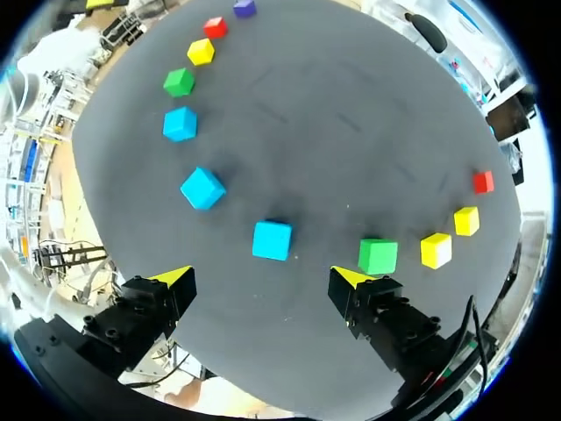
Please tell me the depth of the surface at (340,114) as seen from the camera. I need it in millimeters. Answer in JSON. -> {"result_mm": 182}
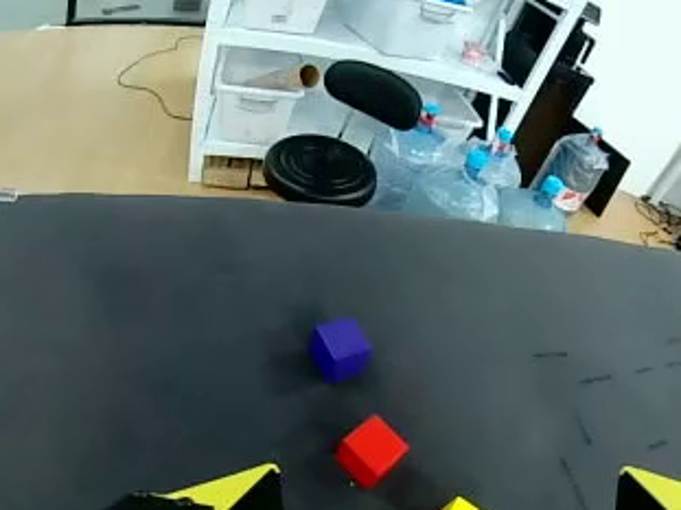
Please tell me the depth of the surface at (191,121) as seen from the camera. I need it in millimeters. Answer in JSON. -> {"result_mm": 1915}
